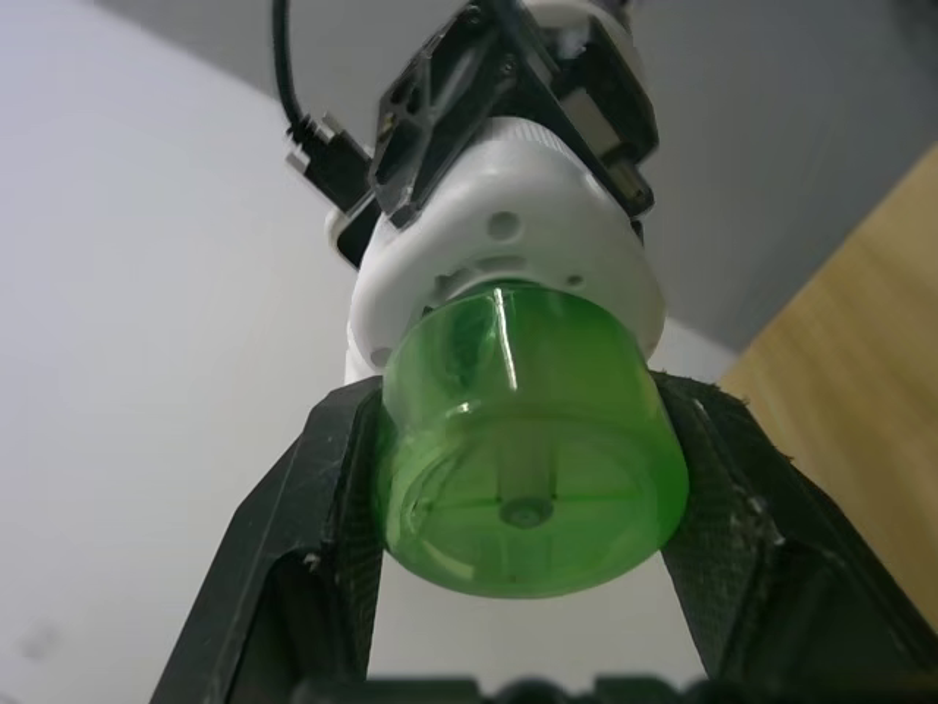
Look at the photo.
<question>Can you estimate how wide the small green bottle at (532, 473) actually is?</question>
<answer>3.8 cm</answer>
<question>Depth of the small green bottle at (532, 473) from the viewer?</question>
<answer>7.2 cm</answer>
